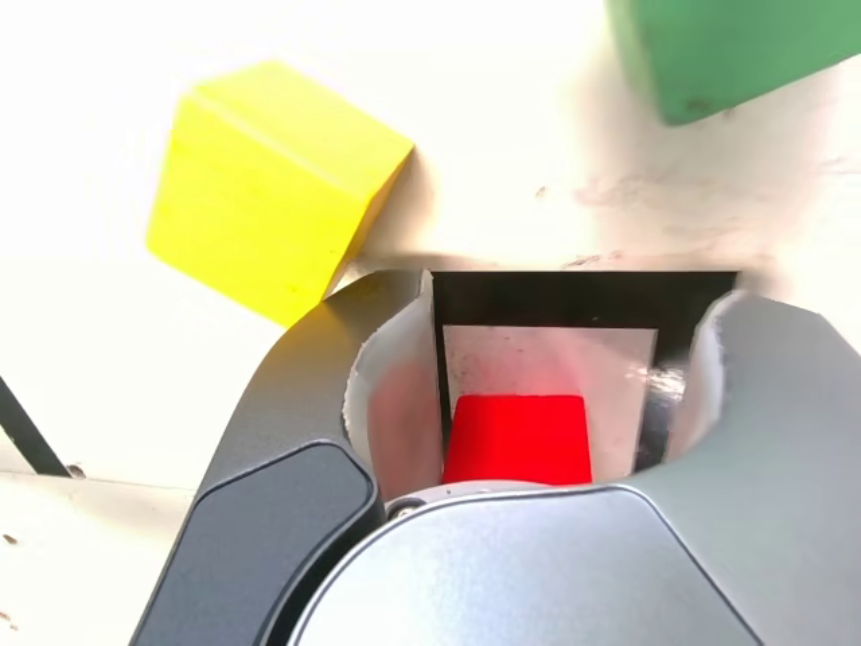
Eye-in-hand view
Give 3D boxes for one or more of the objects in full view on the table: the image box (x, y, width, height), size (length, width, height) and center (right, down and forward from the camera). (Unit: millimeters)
yellow block: [147, 63, 266, 263]; [41, 40, 41]; [-32, -31, 123] mm

